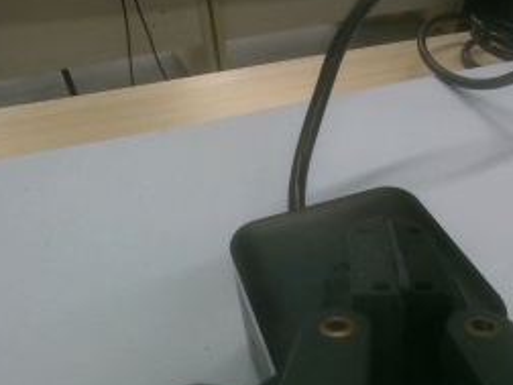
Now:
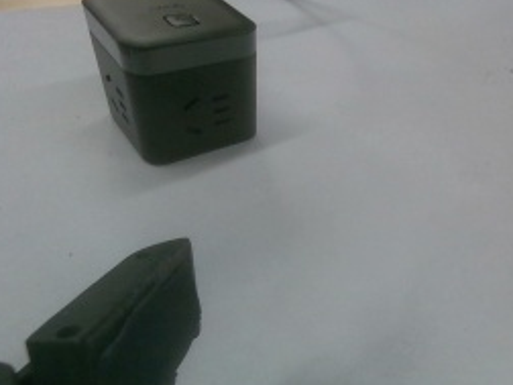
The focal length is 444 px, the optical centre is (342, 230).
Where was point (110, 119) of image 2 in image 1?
[247, 354]
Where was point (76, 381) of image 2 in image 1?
on the gripper
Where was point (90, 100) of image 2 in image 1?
[222, 310]
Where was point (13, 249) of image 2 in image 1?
out of view
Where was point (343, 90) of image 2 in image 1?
out of view
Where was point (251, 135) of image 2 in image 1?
out of view
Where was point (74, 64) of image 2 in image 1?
[206, 231]
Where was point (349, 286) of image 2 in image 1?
out of view
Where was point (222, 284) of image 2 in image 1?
out of view
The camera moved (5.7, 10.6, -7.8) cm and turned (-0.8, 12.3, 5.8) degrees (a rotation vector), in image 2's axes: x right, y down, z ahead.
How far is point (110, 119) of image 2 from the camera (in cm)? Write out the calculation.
Match in image 1: (247, 354)
Lens distortion: small
Without the rotation = (247, 354) rotated by (0.8, -12.3, -5.8) degrees = (156, 370)
Shift in y = 370 − 119 = 251 px
Pixels from centre = 370 − 230 = 140 px
Depth = (focal length × move down − pixels from centre × move ahead) / shift = (444 × 10.6 − 140 × (-7.8)) / 251 = (4706.4 − (-1092)) / 251 = 5798.4 / 251 = 23.1 cm
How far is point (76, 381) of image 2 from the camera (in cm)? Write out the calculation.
Match in image 1: it moves with the camera, so can't triangulate
Depth ≈ 5.5 cm
